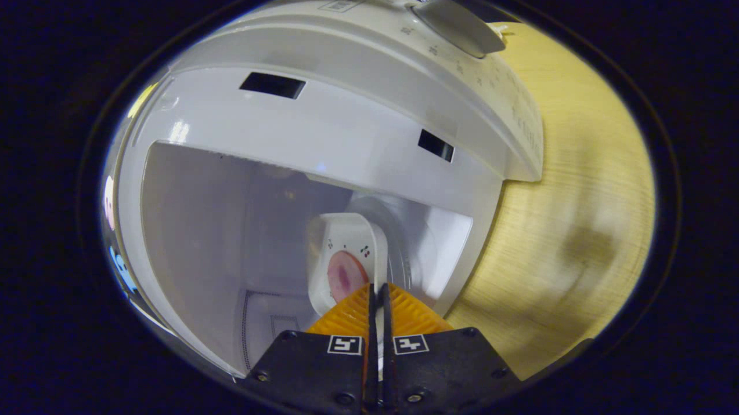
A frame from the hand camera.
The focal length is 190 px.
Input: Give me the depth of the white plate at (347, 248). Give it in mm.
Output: ~180 millimetres
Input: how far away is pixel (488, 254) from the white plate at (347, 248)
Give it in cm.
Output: ~13.0 centimetres
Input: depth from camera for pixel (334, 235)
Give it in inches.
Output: ~8.0 inches
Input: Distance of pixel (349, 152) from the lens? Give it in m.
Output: ~0.066 metres
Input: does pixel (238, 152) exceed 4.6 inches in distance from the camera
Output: no
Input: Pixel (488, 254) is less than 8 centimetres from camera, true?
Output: no
